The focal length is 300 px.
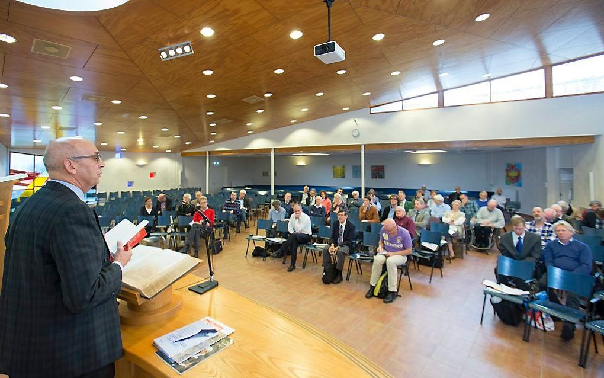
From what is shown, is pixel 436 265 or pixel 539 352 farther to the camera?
pixel 436 265

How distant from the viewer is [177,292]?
1.78 metres

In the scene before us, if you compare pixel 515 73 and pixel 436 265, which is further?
pixel 515 73

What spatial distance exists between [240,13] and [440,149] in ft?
31.3

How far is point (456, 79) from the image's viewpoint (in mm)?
8727

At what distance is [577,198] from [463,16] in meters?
7.78

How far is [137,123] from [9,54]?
5.14m

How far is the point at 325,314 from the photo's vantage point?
3859mm

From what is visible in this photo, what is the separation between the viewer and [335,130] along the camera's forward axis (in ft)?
39.0

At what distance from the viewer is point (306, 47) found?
4.91 m

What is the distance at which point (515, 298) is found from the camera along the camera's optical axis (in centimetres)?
340

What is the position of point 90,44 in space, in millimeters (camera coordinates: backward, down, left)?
(-3834, -1856, 2717)

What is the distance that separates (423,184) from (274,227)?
9.84m

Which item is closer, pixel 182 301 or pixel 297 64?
pixel 182 301

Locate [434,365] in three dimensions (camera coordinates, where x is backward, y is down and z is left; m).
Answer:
(-2.85, 1.69, -1.27)

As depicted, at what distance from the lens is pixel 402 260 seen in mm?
4527

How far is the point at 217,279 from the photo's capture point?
5.12 m

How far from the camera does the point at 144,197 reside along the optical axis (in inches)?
454

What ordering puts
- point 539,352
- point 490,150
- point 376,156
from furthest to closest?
1. point 376,156
2. point 490,150
3. point 539,352

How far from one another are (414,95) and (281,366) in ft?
34.8

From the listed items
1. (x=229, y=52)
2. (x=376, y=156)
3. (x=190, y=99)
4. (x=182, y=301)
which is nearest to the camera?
(x=182, y=301)

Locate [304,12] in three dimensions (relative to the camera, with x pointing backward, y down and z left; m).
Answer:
(-3.81, -2.25, -0.03)

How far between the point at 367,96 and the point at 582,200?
22.8 feet
